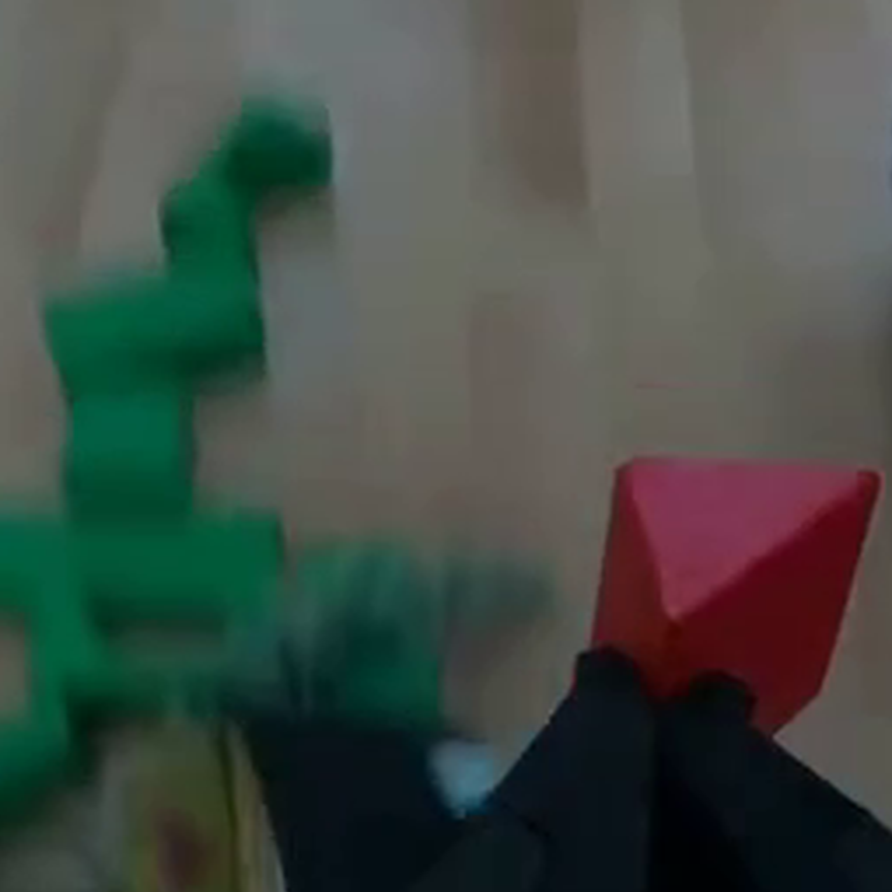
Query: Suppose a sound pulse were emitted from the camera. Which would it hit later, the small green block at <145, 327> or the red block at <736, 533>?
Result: the small green block
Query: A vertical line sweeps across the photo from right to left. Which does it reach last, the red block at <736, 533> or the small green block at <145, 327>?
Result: the small green block
